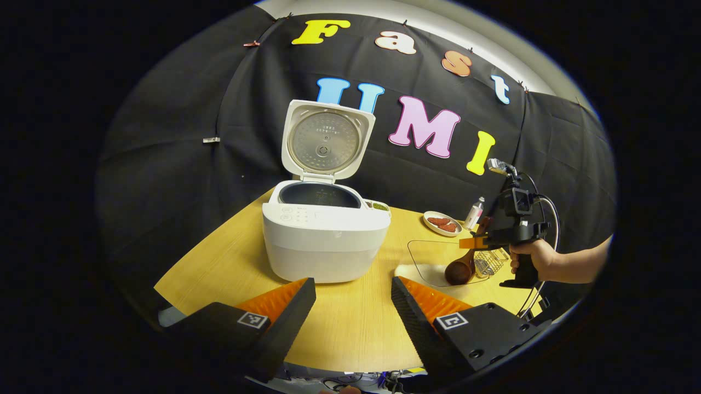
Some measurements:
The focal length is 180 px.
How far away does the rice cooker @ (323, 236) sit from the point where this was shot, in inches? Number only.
10
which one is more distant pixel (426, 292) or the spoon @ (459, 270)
spoon @ (459, 270)
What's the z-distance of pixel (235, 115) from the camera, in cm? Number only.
66
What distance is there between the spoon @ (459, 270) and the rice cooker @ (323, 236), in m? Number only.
0.36
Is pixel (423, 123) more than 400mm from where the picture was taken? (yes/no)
Yes
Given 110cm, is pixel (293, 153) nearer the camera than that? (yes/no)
Yes
